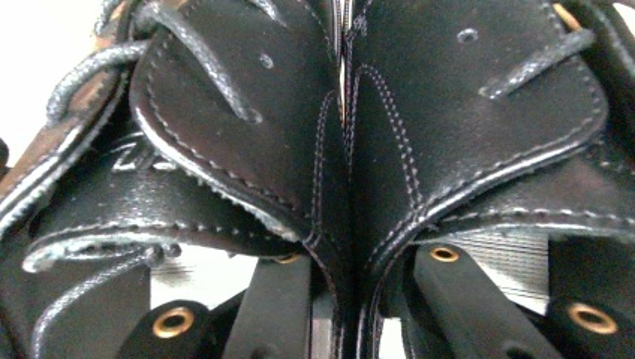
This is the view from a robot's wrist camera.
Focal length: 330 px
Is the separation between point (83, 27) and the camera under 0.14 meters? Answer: no
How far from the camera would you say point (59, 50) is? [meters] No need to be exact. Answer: 0.35
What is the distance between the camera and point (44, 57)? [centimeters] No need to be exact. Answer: 35
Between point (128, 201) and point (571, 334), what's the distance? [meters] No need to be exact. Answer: 0.08
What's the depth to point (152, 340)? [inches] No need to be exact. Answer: 2
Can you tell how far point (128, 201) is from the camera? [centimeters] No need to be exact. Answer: 6
